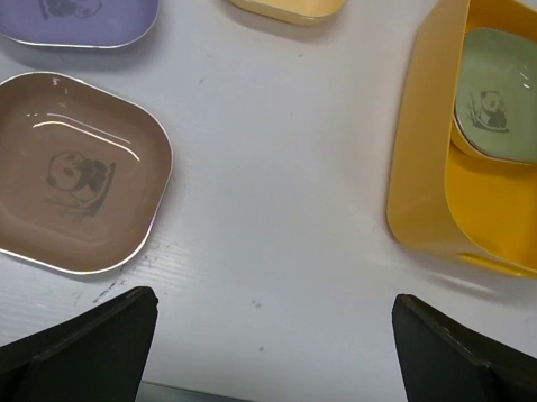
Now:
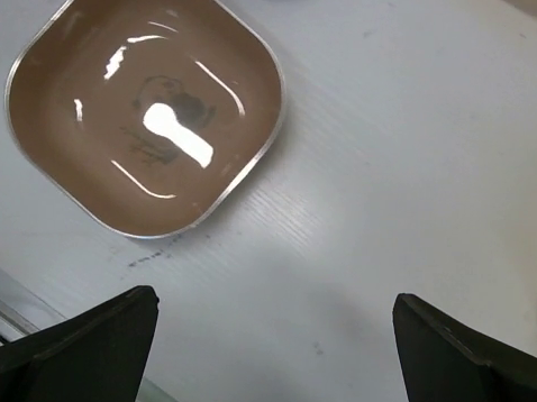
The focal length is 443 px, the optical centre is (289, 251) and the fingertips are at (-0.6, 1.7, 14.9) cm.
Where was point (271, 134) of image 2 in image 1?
[171, 168]
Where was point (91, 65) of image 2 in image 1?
[3, 159]
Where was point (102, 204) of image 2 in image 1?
[56, 259]
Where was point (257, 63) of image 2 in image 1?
[140, 122]
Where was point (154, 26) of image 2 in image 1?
[47, 116]
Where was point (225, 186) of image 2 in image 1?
[152, 213]
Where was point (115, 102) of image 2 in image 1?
[32, 183]
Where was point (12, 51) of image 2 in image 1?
out of view
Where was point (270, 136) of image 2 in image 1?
[170, 169]
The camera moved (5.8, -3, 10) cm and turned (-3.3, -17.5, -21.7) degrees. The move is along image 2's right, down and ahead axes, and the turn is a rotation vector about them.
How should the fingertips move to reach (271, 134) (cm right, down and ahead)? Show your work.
Same point in image 1: (171, 168)
Lens distortion: small
Corrected for the turn = (171, 168) rotated by (3.3, 17.5, 21.7) degrees = (348, 131)
Shift in x = 348 − 271 = 77 px
Pixels from centre = 348 − 289 = 59 px
Depth = (focal length × move right − pixels from centre × move ahead) ÷ shift = (443 × 5.8 − 59 × 10) ÷ 77 = (2569.4 − 590) ÷ 77 = 1979.4 ÷ 77 = 25.7 cm
Right of the camera = (x − centre x) × depth ÷ focal length = (271 − 289) × 25.7 ÷ 443 = -1.0 cm
Down from the camera = (y − centre y) × depth ÷ focal length = (134 − 251) × 25.7 ÷ 443 = -6.8 cm
Offset = (right, down, depth) − fingertips = (-1.0, -6.8, 25.7) − (-0.6, 1.7, 14.9) = (-0.4, -8.5, 10.8) cm
Would closing now pinch that exact spot? no
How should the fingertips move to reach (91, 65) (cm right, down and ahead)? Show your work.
Same point in image 1: (3, 159)
Lens distortion: small
Corrected for the turn = (3, 159) rotated by (3.3, 17.5, 21.7) degrees = (212, 79)
Shift in x = 212 − 91 = 121 px
Pixels from centre = 212 − 289 = -77 px
Depth = (focal length × move right − pixels from centre × move ahead) ÷ shift = (443 × 5.8 − (-77) × 10) ÷ 121 = (2569.4 − (-770)) ÷ 121 = 3339.4 ÷ 121 = 27.6 cm
Right of the camera ≈ -12.5 cm
Down from the camera ≈ -11.7 cm
Offset = (right, down, depth) − fingertips = (-12.5, -11.7, 27.6) − (-0.6, 1.7, 14.9) = (-11.9, -13.4, 12.7) cm
Would closing now pinch that exact spot? no
